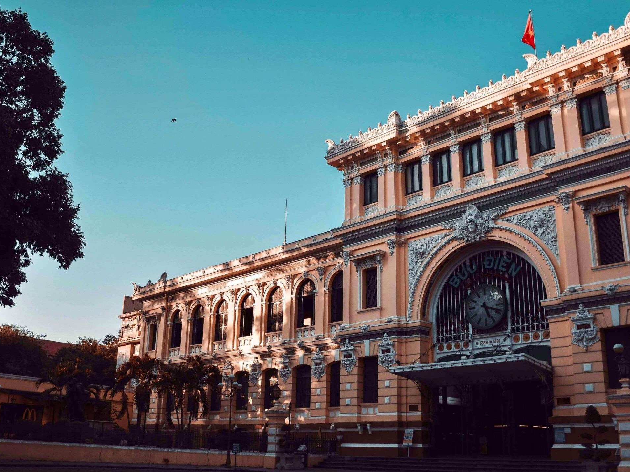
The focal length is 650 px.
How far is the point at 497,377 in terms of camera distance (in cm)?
2463

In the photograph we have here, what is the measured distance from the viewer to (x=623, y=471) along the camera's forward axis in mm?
17211

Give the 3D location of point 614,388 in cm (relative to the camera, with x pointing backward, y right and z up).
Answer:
(-2172, 987, -504)

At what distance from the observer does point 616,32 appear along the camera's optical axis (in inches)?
953

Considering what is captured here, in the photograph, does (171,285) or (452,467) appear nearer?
(452,467)

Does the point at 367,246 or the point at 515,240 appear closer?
the point at 515,240

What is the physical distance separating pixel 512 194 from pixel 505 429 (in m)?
9.21

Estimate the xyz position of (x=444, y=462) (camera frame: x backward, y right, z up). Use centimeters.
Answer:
(-2351, 465, -817)

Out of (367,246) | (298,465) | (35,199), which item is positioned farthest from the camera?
(367,246)

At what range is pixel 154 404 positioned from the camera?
1642 inches

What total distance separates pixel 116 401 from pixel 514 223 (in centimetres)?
3738

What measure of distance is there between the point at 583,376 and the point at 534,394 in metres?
3.59

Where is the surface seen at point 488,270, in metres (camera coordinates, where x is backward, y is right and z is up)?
(-26.98, 7.14, -1.43)

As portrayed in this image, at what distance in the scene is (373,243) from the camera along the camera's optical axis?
30505 mm

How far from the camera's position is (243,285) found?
39.9 meters

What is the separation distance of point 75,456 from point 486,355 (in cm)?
1885

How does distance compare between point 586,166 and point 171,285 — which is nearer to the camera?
point 586,166

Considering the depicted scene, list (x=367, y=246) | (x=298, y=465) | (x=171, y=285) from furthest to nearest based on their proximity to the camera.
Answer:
(x=171, y=285)
(x=367, y=246)
(x=298, y=465)

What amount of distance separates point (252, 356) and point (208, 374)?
2781 millimetres

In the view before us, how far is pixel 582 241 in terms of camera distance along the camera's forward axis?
23589 millimetres

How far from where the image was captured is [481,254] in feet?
89.8

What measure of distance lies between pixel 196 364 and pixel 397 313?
1290 cm

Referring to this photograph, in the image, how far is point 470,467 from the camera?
887 inches
